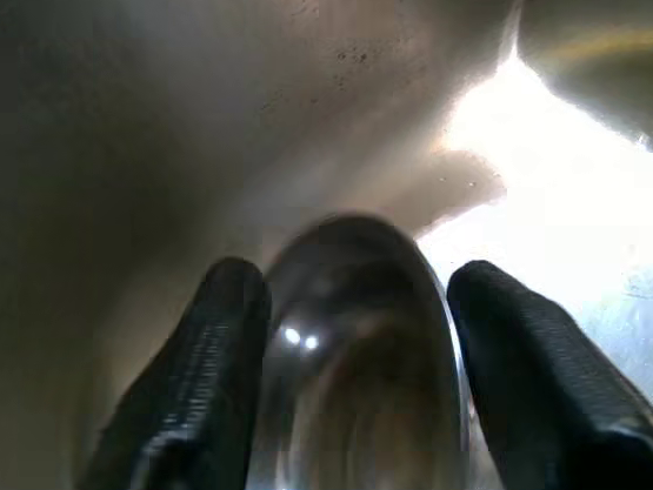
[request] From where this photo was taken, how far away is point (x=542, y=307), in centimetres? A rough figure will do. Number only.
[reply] 7
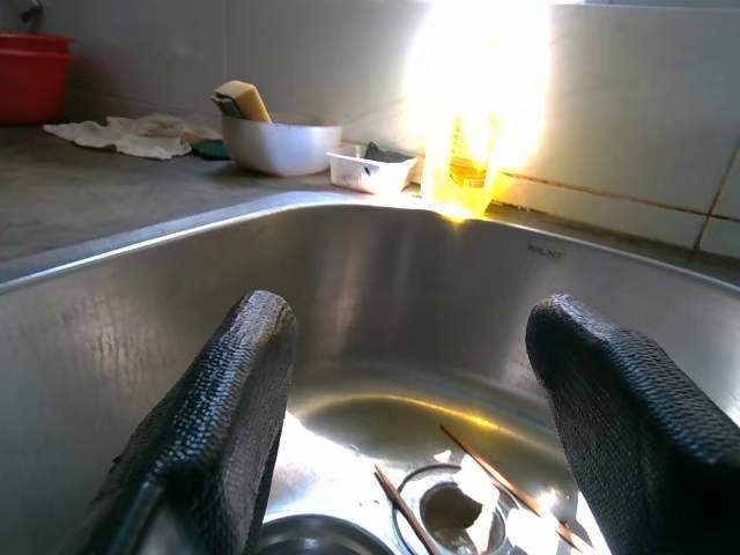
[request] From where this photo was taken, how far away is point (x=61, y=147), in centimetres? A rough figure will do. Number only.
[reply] 51
